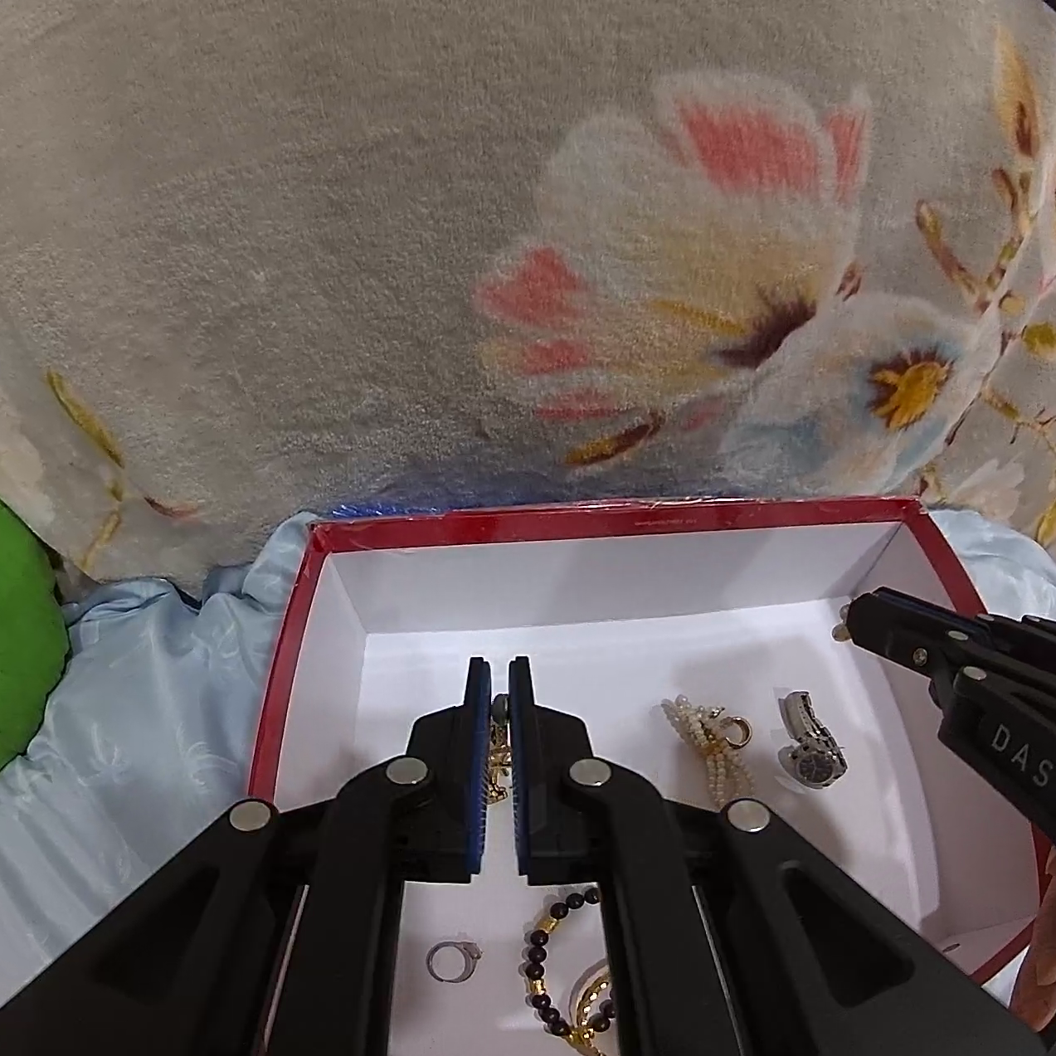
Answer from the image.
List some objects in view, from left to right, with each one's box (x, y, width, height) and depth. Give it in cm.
1. pearl bracelet: [662, 696, 91, 113]; 21.8 cm
2. silver watch: [778, 691, 69, 98]; 20.3 cm

